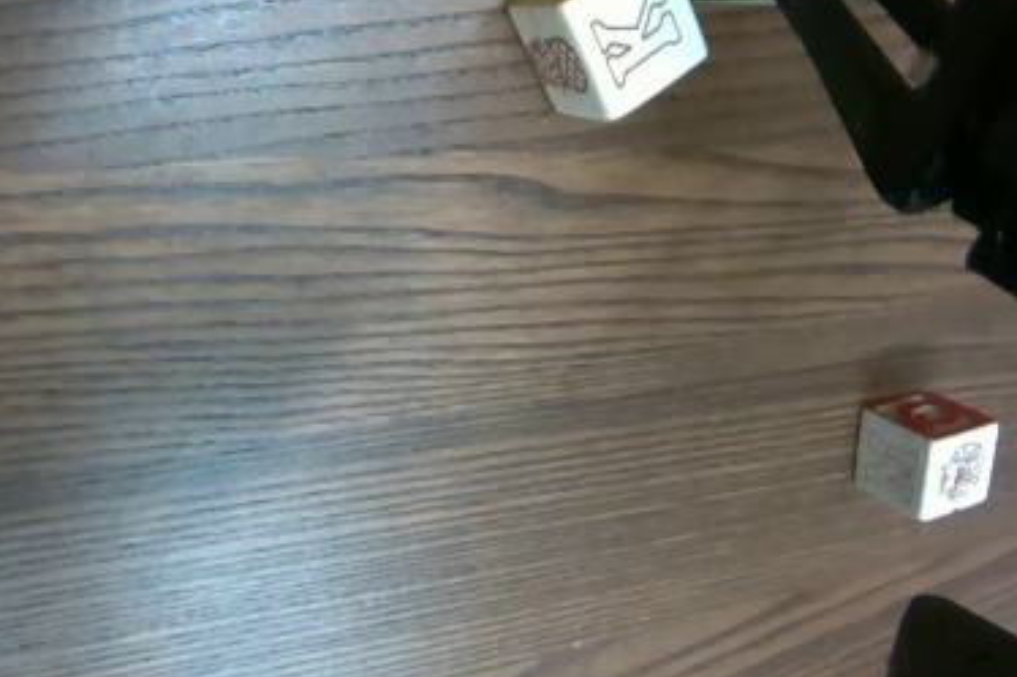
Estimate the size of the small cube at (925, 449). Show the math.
Real size ≈ 4.3 cm
Opposite edges: (914, 516), (934, 396)
Apparent size = √((934 − 914)² + (516 − 396)²) = 122 px
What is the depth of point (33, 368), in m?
0.203
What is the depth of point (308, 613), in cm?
25.0
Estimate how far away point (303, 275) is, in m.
0.219
